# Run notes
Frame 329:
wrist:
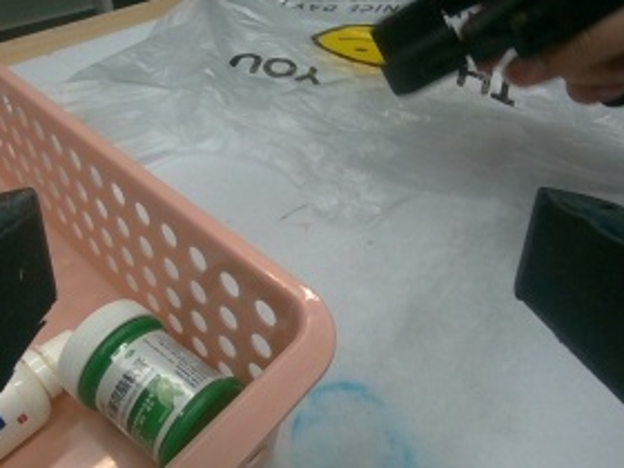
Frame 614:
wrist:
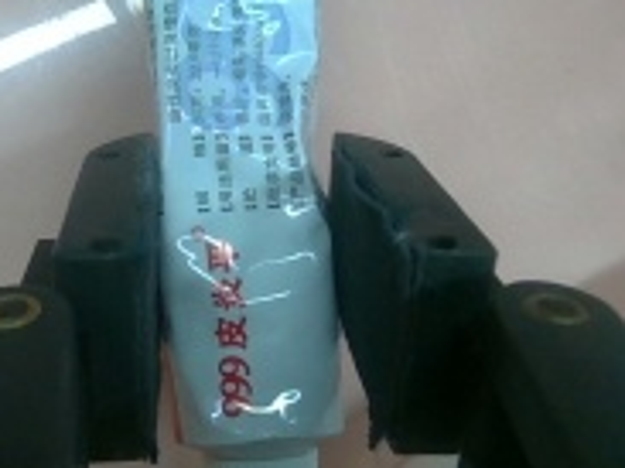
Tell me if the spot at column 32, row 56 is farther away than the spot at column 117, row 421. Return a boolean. True
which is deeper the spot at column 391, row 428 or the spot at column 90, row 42 spot at column 90, row 42
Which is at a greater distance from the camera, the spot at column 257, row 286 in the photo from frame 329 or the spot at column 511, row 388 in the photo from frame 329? spot at column 511, row 388 in the photo from frame 329
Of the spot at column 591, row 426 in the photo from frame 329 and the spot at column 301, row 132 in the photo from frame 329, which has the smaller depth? spot at column 591, row 426 in the photo from frame 329
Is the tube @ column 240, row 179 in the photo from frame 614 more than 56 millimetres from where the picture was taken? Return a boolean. True
